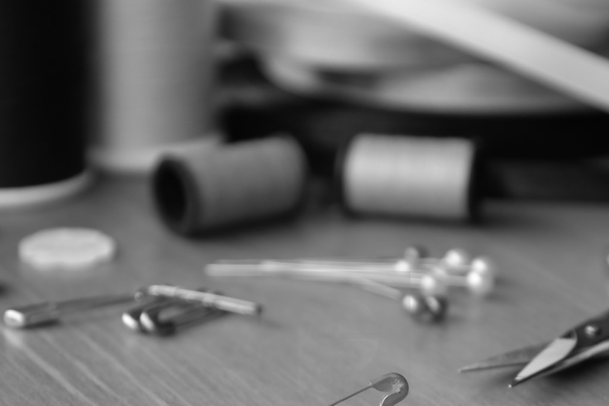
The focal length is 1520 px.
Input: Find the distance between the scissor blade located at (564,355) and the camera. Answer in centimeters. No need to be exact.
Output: 23
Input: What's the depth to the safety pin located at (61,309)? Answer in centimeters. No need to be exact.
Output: 25
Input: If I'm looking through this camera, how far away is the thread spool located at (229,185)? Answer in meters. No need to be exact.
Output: 0.28
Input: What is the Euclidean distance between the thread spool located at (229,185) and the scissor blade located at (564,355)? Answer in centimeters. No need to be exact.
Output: 8
